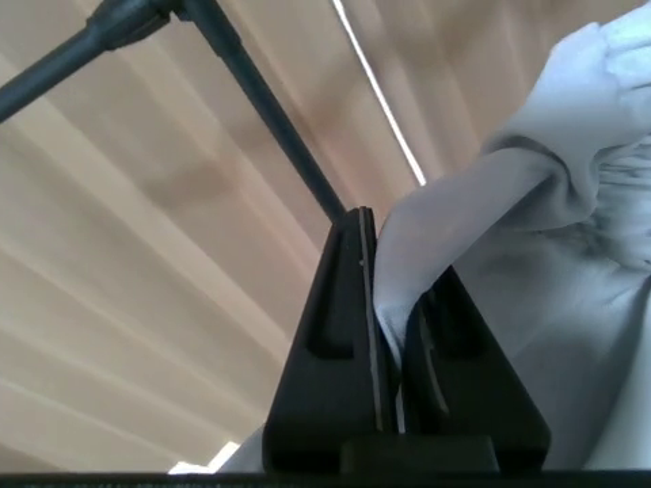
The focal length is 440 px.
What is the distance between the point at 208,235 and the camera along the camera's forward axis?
0.664 meters

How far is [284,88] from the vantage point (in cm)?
54.2

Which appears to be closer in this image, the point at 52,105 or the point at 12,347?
the point at 52,105

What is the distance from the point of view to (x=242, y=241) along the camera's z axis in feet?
2.226

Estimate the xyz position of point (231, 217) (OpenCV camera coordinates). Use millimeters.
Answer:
(-134, -39, 643)

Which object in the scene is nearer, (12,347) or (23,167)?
(23,167)

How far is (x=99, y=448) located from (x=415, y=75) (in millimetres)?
1055

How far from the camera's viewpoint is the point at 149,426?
1008mm

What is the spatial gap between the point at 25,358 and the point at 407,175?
2.445ft

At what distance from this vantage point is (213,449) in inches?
44.08

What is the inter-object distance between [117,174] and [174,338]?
35.2 cm

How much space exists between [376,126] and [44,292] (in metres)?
0.578

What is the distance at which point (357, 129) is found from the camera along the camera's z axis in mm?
576

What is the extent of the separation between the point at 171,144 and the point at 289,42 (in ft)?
0.634

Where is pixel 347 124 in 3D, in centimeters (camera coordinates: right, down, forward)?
(3.0, -15.6, 57.1)

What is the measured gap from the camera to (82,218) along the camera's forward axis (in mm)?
626

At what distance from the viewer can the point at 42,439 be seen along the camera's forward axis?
3.212ft

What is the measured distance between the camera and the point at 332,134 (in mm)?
585

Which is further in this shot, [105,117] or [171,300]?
[171,300]

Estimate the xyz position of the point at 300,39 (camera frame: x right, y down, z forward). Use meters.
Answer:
(-0.027, -0.231, 0.497)

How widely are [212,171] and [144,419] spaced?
2.206ft
